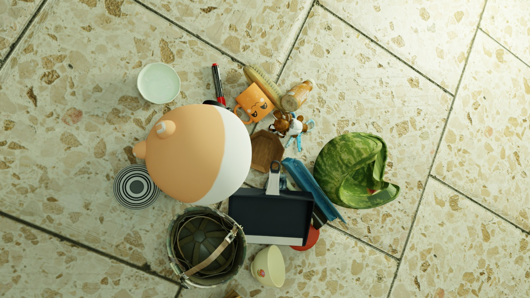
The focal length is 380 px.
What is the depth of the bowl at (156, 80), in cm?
106.1
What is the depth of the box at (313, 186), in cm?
113.2
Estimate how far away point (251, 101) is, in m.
1.11
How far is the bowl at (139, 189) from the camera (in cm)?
101.5
